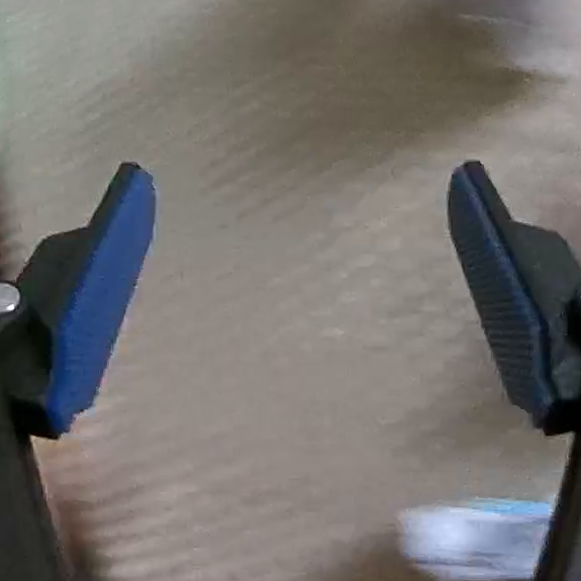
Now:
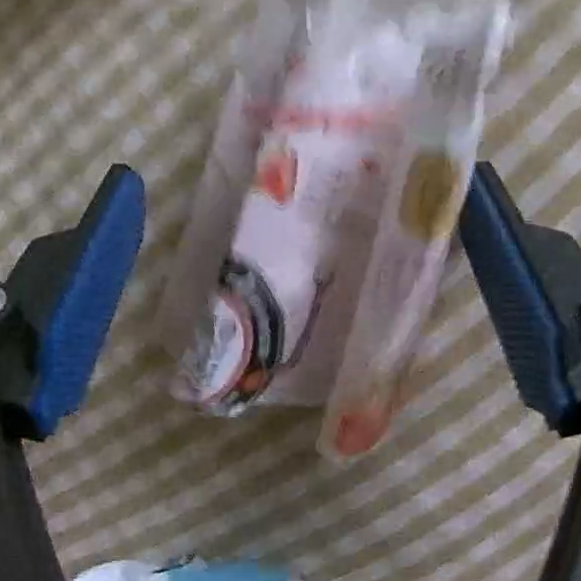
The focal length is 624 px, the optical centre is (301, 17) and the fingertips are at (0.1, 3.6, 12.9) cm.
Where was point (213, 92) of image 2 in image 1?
[550, 206]
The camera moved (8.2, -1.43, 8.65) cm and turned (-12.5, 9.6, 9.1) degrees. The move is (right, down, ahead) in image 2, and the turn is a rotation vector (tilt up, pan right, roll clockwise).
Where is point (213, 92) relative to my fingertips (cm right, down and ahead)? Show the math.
Same point in image 1: (550, 206)
Lens distortion: too large to triangulate
Estimated depth ≈ 14.2 cm
Right of the camera = (x − centre x) × depth ÷ focal length = (213 − 301) × 14.2 ÷ 624 = -2.0 cm
Down from the camera = (y − centre y) × depth ÷ focal length = (92 − 17) × 14.2 ÷ 624 = 1.7 cm
Offset = (right, down, depth) − fingertips = (-2.0, 1.7, 14.2) − (0.1, 3.6, 12.9) = (-2.1, -1.9, 1.3) cm
Would closing now pinch that exact spot? no
